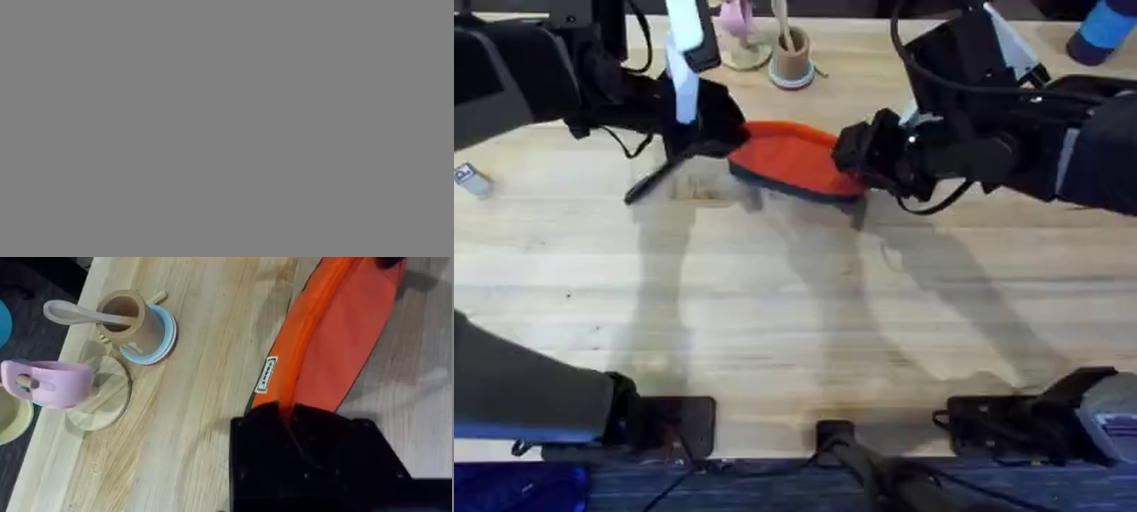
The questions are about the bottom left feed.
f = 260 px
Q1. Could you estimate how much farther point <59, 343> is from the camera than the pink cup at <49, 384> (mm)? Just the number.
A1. 1324

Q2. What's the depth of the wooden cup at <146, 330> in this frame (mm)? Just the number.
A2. 286

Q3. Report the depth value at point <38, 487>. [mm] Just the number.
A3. 343

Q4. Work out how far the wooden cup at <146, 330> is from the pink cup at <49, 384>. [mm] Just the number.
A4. 109

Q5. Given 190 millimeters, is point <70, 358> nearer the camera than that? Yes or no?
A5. No

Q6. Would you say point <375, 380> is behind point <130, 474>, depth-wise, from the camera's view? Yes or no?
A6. No

